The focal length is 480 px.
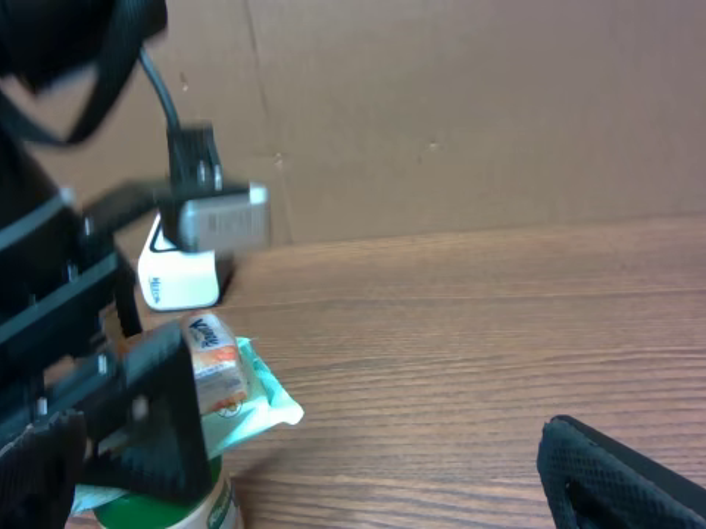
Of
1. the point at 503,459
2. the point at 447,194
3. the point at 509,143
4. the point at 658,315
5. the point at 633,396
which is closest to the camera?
the point at 503,459

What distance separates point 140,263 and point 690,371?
0.497 meters

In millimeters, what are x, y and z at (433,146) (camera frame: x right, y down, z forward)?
(92, -138, 563)

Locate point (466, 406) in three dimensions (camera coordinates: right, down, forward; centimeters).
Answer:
(8.0, 10.0, 34.5)

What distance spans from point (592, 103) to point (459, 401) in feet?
1.193

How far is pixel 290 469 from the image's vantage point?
31.1 centimetres

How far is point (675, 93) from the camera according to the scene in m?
0.508

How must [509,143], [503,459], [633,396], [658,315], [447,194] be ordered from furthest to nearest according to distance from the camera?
[447,194] → [509,143] → [658,315] → [633,396] → [503,459]

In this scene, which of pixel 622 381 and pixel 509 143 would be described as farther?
pixel 509 143

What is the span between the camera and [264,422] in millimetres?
217

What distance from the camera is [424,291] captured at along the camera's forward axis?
492mm

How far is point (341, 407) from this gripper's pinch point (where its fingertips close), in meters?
0.272

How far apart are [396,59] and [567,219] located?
10.76 inches

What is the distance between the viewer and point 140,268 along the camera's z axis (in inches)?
19.78

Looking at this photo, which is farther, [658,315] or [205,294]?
[205,294]

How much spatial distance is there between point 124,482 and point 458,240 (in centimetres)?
48.1

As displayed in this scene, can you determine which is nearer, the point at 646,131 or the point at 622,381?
the point at 622,381

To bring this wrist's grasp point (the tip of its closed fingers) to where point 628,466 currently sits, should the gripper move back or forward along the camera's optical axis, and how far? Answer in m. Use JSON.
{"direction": "back", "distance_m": 0.021}

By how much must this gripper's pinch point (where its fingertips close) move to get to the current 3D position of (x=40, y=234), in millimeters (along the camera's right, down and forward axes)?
(-102, -45, 64)

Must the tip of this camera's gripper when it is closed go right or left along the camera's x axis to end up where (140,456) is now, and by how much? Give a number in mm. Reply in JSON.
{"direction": "left", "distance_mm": 70}

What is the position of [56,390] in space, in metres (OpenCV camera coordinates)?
(-0.095, 0.040, 0.144)

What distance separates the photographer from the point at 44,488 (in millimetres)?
79

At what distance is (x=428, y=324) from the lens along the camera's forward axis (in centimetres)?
44.1

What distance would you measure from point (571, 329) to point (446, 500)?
196mm

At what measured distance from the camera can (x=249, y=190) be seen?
20.6 centimetres

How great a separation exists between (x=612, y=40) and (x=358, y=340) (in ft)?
1.282

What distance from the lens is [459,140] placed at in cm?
55.6
